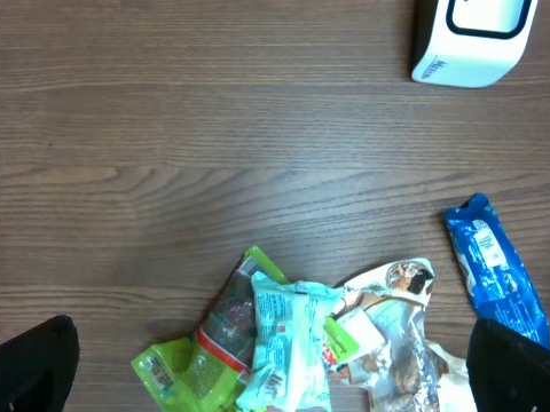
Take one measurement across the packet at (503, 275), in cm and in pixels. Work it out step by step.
True size ≈ 5.7 cm
Edges: (468, 291), (524, 266)
Size in pixels = √((524 - 468)² + (291 - 266)²) = 61 px
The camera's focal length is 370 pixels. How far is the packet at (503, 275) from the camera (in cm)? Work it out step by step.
Distance = focal length × true size / size in pixels = 370 × 5.7 / 61 = 34.6 cm
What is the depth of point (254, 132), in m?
0.395
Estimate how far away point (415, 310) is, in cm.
35.1
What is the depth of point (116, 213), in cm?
38.7
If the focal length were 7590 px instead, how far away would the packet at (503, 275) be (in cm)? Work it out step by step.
Distance = focal length × true size / size in pixels = 7590 × 5.7 / 61 = 709.2 cm
